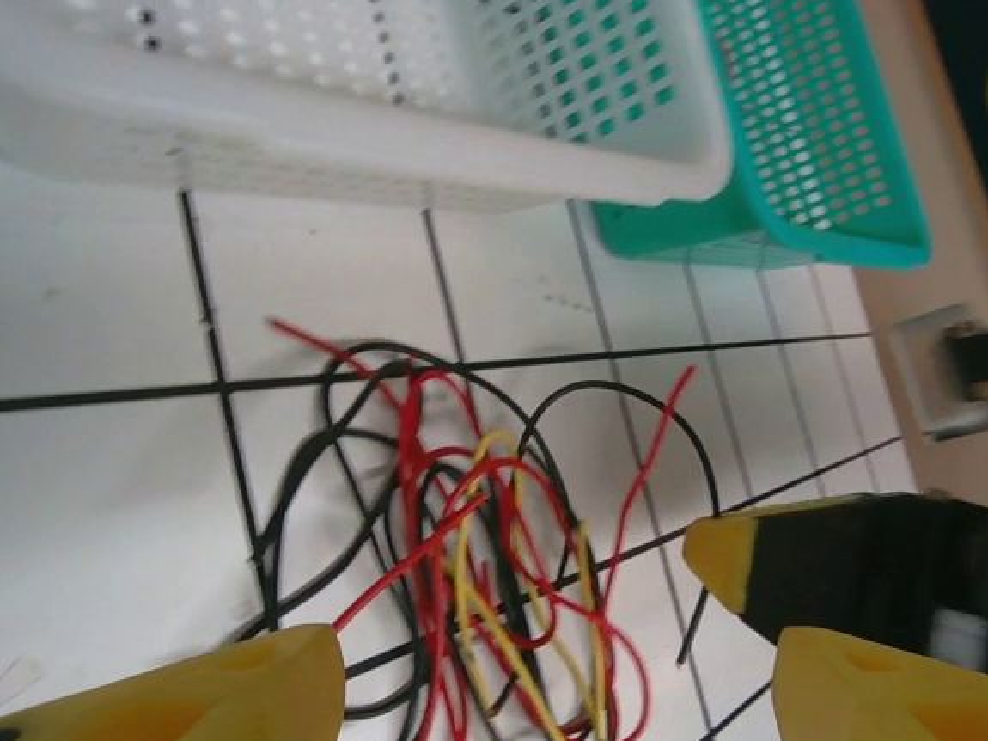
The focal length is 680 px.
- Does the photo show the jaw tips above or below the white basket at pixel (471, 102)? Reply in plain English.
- The jaw tips appear below the white basket at pixel (471, 102) in the photo.
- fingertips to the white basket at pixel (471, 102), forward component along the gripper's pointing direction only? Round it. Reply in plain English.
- The gripper's remaining advance to be level with the white basket at pixel (471, 102) is 0.28 m.
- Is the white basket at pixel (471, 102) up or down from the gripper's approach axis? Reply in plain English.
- To aim directly at the white basket at pixel (471, 102), the end effector must shift, in its own frame, up.
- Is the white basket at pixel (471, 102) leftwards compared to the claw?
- yes
